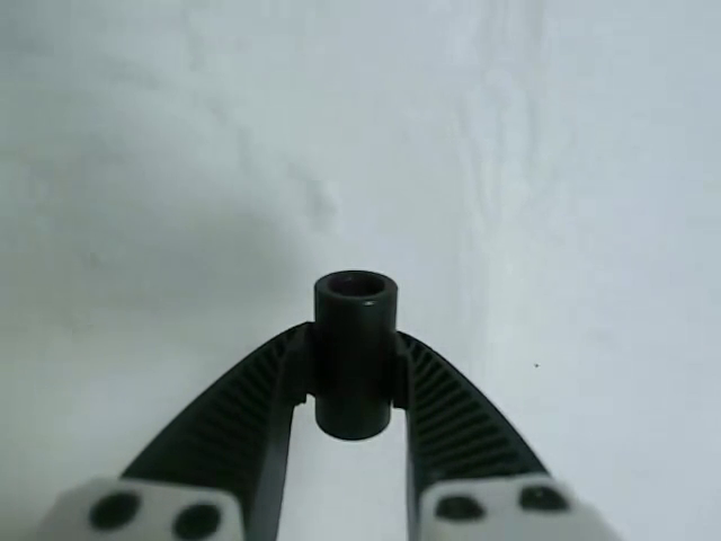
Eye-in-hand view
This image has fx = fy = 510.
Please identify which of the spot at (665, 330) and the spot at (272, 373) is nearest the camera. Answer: The spot at (272, 373).
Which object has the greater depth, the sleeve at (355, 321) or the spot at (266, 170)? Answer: The spot at (266, 170).
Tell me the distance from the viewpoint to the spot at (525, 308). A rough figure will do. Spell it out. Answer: Seventeen centimetres.
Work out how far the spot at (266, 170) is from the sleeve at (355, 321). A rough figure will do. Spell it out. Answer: Seven centimetres.
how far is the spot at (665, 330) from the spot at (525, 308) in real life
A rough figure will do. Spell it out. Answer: Five centimetres.
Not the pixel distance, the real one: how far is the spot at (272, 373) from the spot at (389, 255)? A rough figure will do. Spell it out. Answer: Seven centimetres.
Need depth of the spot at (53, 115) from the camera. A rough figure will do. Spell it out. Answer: Sixteen centimetres.
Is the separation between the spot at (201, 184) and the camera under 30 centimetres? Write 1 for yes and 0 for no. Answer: 1
